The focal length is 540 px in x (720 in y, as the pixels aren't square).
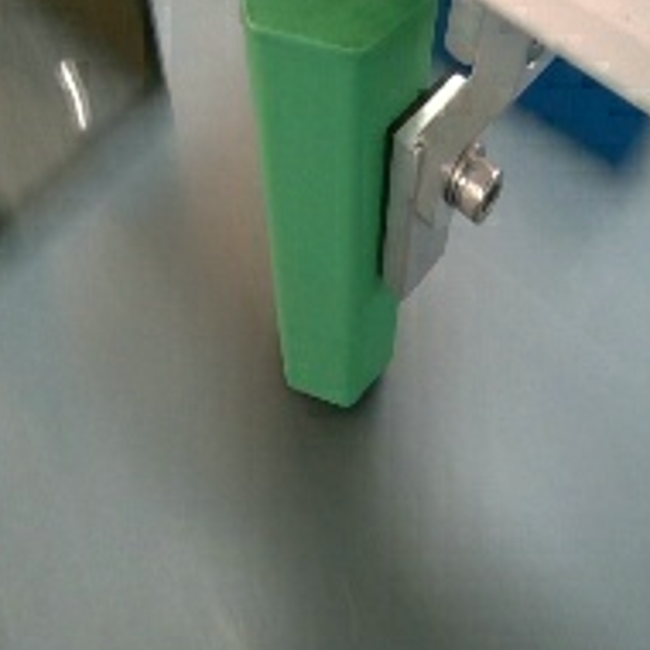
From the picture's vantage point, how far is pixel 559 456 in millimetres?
174

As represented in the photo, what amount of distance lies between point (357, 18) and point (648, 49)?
53mm

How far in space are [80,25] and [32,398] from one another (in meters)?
0.142

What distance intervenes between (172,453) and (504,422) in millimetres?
109

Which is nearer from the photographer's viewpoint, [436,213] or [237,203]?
[436,213]

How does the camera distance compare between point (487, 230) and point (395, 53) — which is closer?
point (395, 53)

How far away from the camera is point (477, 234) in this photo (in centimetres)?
21.1

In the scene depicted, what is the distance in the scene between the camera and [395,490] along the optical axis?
0.168 metres

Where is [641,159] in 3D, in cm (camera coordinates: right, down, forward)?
(13.9, -5.5, 23.2)

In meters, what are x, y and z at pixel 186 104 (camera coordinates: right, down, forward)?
(-0.062, -0.074, 0.235)

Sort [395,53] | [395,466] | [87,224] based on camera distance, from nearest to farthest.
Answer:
[395,53] → [395,466] → [87,224]

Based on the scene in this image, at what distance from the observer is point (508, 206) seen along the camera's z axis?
217 millimetres

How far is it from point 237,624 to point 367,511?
4.5 centimetres

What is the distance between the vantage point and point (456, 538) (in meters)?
0.162

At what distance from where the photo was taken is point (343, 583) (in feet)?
0.511

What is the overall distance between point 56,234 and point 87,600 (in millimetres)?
105

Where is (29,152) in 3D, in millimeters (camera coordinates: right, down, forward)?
(-119, -52, 211)

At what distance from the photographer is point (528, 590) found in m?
0.157

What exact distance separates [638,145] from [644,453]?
11.5 cm

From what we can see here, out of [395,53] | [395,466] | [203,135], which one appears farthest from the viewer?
[203,135]

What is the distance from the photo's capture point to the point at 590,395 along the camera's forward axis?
0.602 feet

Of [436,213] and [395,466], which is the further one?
[395,466]

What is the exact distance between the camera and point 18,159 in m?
0.209
